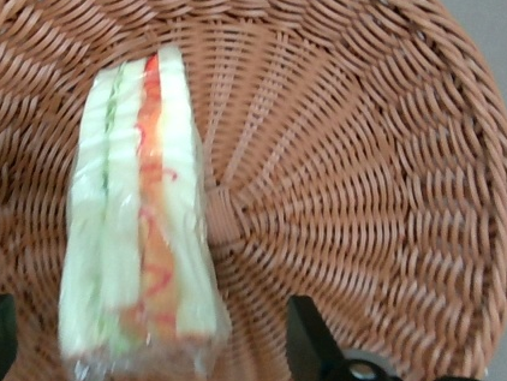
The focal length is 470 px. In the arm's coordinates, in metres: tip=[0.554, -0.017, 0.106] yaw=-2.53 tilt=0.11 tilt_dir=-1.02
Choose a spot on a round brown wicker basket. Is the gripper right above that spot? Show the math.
Round brown wicker basket: pixel (363, 178)
Where the gripper would land: (154, 303)
Offset right in the image ≈ 0.109 m
Offset up in the image ≈ 0.032 m
Image right, in the arm's axes = (cos(yaw), sin(yaw)) = (cos(-2.53), sin(-2.53)) = (-0.819, -0.574)
Image up, in the arm's axes = (-sin(yaw), cos(yaw)) = (0.574, -0.819)
Move = offset right · image right + offset up · image up = 0.109 · (-0.819, -0.574) + 0.032 · (0.574, -0.819) = (-0.071, -0.089) m
Goal = tip + move = (0.554, -0.017) + (-0.071, -0.089) = (0.483, -0.106) m
Distance to move = √((-0.071)² + (-0.089)²) = 0.114 m
Lined up (within 0.02 m)? 0.114 ≥ 0.02, so no
